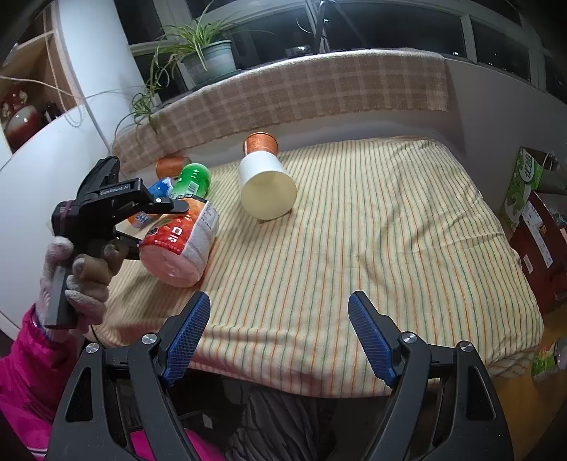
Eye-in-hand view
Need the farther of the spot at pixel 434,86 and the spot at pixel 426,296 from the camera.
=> the spot at pixel 434,86
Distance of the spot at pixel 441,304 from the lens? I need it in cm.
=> roughly 15.5 cm
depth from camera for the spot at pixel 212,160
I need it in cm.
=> roughly 53.5 cm
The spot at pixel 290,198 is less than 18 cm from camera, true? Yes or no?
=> no
